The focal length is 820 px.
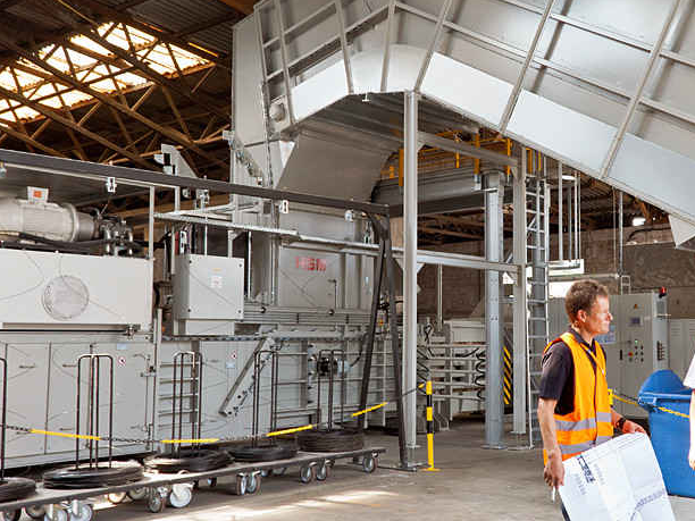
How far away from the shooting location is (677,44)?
29.3ft

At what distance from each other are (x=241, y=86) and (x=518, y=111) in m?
5.93

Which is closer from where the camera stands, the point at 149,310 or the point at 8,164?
the point at 8,164

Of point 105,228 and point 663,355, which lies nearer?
point 105,228

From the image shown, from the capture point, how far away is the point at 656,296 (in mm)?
16295

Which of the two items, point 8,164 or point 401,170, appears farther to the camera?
point 401,170

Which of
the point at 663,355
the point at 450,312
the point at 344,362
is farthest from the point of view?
the point at 450,312

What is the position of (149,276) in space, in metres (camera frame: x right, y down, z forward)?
(-2.36, 0.20, 10.57)

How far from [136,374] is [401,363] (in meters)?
3.72

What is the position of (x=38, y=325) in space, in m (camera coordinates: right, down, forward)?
(-3.44, 0.74, 10.01)

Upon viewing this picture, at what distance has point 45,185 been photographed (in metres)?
11.2

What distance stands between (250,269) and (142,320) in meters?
3.56

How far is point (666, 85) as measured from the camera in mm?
8996

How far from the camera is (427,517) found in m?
8.28

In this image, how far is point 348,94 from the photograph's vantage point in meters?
12.4

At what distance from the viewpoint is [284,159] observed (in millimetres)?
13789

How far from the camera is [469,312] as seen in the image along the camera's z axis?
101 ft

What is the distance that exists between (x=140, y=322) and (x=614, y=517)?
7.49 m

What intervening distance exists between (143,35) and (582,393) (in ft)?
55.6

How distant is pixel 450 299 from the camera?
31.5 meters

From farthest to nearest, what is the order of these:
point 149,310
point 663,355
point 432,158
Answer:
point 432,158, point 663,355, point 149,310

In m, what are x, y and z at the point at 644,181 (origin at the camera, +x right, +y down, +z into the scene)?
(3.41, -0.92, 9.09)

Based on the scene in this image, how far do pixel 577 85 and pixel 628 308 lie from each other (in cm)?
800
